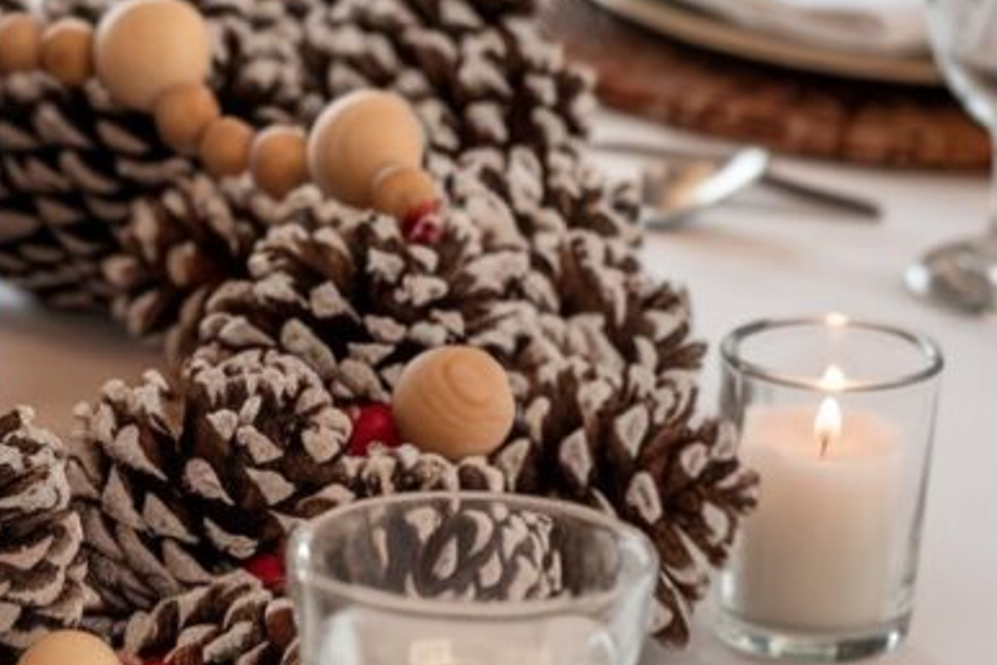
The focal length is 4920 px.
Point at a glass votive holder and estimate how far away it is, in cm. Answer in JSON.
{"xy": [828, 485], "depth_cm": 109.8}
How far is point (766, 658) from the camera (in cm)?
111.4
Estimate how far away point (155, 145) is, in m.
1.254
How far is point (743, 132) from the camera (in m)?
1.393
